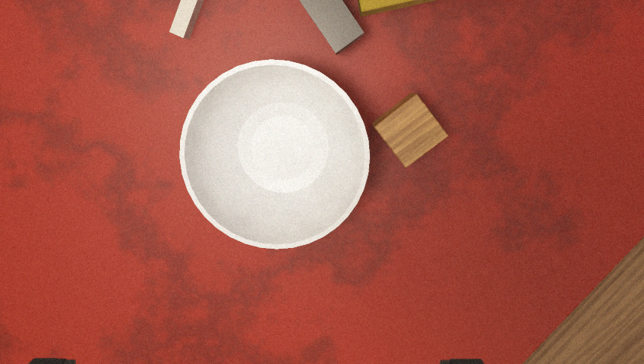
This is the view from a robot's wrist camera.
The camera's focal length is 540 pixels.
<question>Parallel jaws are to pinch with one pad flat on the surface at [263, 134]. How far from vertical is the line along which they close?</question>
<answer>About 0°.</answer>
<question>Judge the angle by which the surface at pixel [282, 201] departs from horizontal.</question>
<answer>About 41°.</answer>
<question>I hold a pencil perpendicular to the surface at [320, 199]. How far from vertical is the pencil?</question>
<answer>About 51°.</answer>
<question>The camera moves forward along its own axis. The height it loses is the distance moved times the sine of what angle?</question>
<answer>About 79°.</answer>
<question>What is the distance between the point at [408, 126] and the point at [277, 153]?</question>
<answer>About 0.094 m.</answer>
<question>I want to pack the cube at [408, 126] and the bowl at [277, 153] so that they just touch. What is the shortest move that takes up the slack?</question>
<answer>About 0.008 m.</answer>
